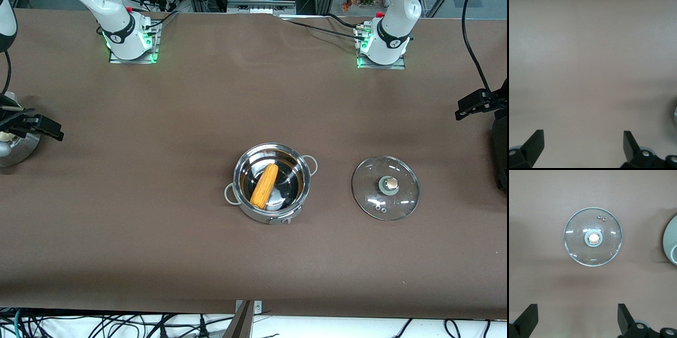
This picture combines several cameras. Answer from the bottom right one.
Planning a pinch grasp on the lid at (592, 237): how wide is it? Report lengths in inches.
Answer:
9.4
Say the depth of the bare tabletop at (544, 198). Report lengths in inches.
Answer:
20.7
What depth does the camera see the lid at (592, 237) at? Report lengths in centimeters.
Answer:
50.7
